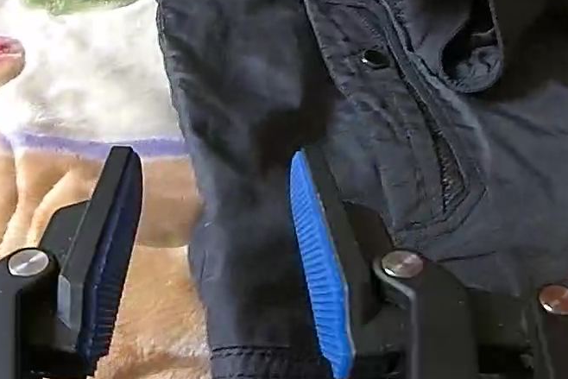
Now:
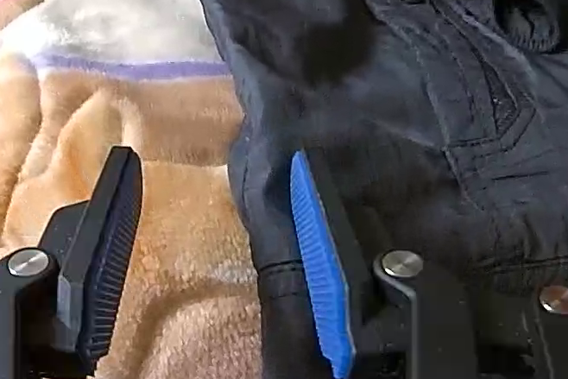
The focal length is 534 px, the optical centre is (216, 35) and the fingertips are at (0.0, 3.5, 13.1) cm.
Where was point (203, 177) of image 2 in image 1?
[163, 259]
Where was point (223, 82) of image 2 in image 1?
[186, 162]
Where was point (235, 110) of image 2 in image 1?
[195, 193]
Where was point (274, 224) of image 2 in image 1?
[226, 305]
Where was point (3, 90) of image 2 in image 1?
out of view
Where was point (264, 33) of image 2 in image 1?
[223, 123]
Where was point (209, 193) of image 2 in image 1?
[168, 275]
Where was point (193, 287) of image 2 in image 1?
[153, 360]
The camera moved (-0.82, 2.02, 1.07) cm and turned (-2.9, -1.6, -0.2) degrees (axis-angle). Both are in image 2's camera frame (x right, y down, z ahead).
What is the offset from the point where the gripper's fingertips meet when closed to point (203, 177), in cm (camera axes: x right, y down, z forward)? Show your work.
In image 1: (163, 259)
Lens distortion: too large to triangulate
Depth by eye: about 14.2 cm
Right of the camera = (x - centre x) * depth / focal length = (203 - 216) * 14.2 / 534 = -0.3 cm
Down from the camera = (y - centre y) * depth / focal length = (177 - 35) * 14.2 / 534 = 3.8 cm
From the fingertips = (right, down, depth) - fingertips = (-0.3, 3.8, 14.2) - (0.0, 3.5, 13.1) = (-0.3, 0.3, 1.1) cm
Would the fingertips close on that exact spot? maybe
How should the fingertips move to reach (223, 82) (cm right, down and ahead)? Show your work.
In image 1: (186, 162)
Lens distortion: small
Without the rotation = (186, 162) rotated by (2.9, 1.6, 0.2) degrees = (201, 134)
Shift in y = 134 - 82 = 52 px
Pixels from centre = 134 - 35 = 99 px
Depth = (focal length * move down - pixels from centre * move ahead) / shift = (534 * 2.02 - 99 * 1.07) / 52 = (1078.68 - 105.93) / 52 = 972.75 / 52 = 18.7 cm
Right of the camera = (x - centre x) * depth / focal length = (223 - 216) * 18.7 / 534 = 0.2 cm
Down from the camera = (y - centre y) * depth / focal length = (82 - 35) * 18.7 / 534 = 1.6 cm
From the fingertips = (right, down, depth) - fingertips = (0.2, 1.6, 18.7) - (0.0, 3.5, 13.1) = (0.2, -1.9, 5.6) cm
Would the fingertips close on that exact spot? no
